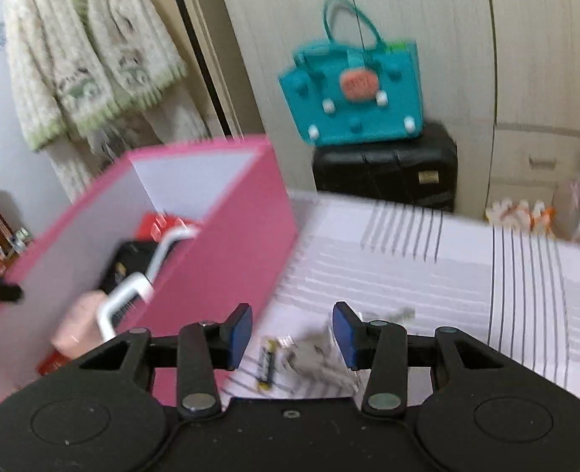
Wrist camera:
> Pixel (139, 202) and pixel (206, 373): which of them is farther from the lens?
Pixel (139, 202).
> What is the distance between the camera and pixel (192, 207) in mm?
354 mm.
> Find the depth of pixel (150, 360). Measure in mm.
79 mm.
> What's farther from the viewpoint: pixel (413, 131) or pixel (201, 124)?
Pixel (201, 124).
